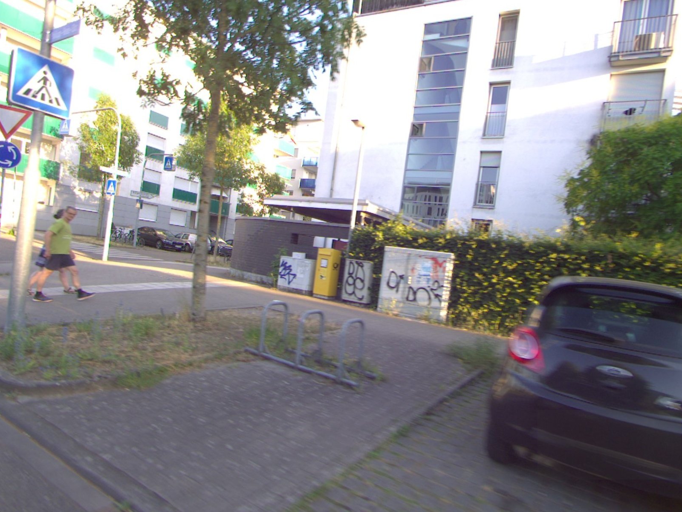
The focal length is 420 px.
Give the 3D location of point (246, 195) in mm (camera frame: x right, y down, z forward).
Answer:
(-8855, -5459, 40471)

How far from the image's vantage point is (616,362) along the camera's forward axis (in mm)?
2486

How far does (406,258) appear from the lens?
9.73 m

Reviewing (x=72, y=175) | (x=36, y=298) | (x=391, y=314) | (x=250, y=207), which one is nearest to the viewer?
(x=36, y=298)

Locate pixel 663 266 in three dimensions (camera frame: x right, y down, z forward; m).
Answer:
(5.74, 0.17, 7.10)

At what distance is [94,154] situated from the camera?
26923mm

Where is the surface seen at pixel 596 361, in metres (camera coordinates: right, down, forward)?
(1.64, 0.65, 2.57)

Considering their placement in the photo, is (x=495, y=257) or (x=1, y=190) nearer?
(x=495, y=257)

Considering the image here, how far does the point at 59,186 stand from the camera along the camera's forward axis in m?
31.3

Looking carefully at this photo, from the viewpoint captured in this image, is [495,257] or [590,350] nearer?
[590,350]

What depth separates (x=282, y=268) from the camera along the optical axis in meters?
12.1

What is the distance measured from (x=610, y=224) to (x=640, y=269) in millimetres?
5628

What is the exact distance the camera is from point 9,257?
50.5 ft

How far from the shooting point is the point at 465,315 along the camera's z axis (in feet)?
29.3

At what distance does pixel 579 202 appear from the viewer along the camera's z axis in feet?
36.2

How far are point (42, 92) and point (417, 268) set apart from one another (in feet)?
23.3

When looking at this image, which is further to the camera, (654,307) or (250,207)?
(250,207)

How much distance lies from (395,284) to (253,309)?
10.8 ft

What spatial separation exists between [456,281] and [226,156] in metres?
17.3

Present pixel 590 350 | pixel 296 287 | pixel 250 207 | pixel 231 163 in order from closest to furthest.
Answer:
pixel 590 350 < pixel 296 287 < pixel 231 163 < pixel 250 207

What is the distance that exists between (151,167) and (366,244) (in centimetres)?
3181

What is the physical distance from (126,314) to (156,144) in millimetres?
34022

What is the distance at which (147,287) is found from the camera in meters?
10.3
